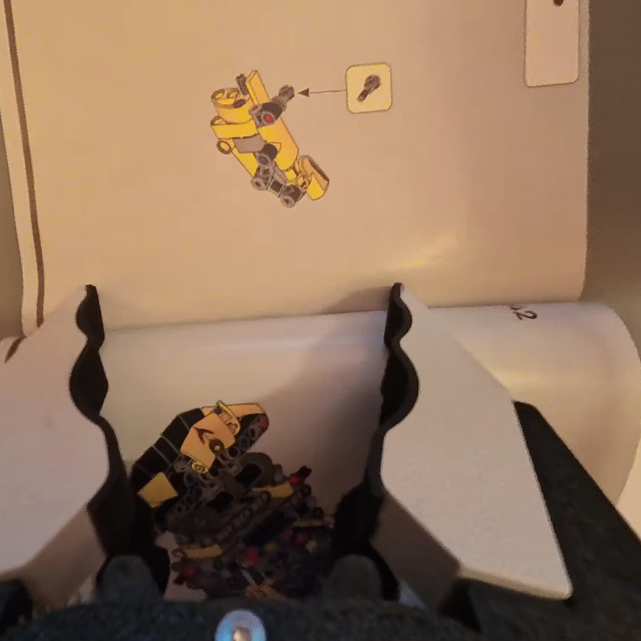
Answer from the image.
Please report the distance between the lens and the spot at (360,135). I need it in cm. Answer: about 16 cm
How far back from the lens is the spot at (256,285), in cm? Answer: about 15 cm
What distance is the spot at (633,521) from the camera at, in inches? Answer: about 7 in
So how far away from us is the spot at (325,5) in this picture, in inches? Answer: about 6 in
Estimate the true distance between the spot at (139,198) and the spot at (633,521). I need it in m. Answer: about 0.22 m
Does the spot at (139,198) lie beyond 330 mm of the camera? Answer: no
